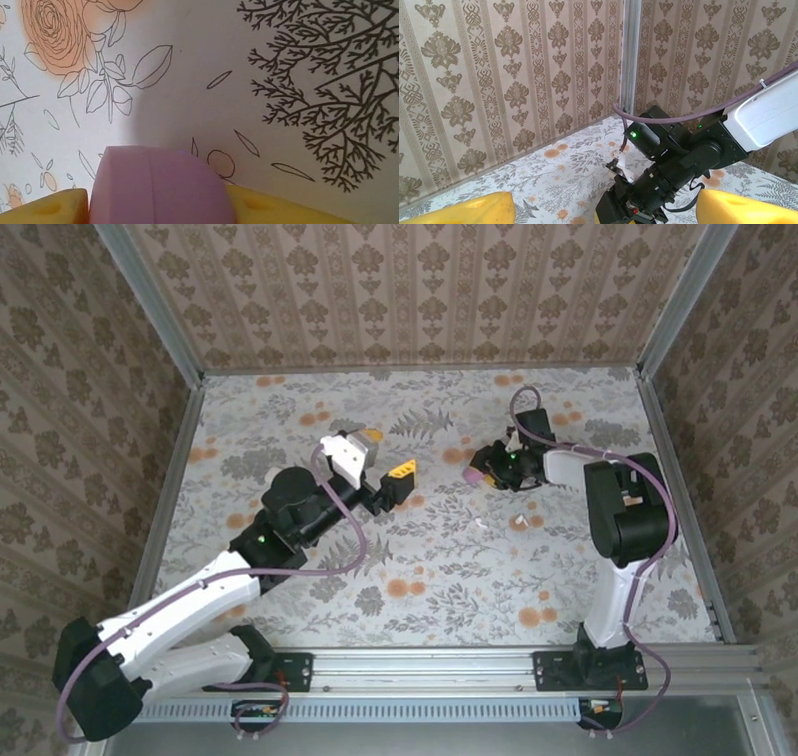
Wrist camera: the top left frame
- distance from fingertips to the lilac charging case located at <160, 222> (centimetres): 2.3
